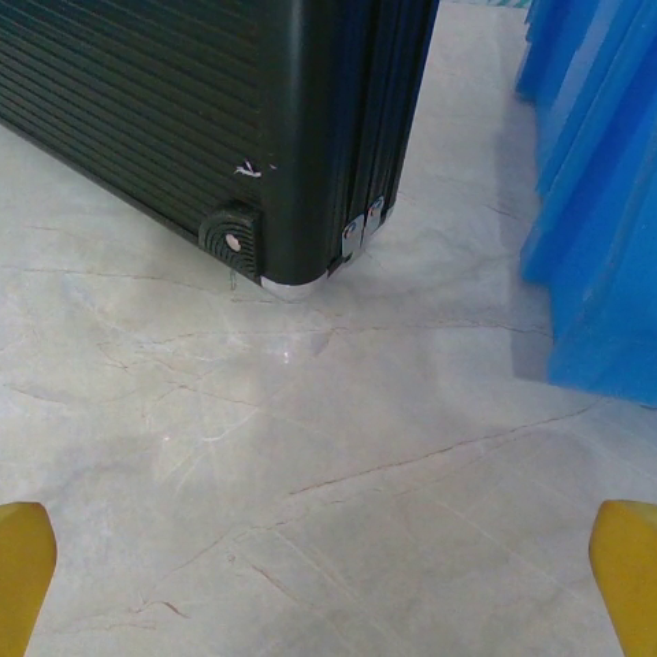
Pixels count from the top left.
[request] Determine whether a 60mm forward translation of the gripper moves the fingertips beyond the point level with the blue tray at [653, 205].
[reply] yes
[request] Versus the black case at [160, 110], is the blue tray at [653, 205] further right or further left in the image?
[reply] right
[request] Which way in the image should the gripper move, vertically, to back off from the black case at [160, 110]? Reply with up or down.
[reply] down
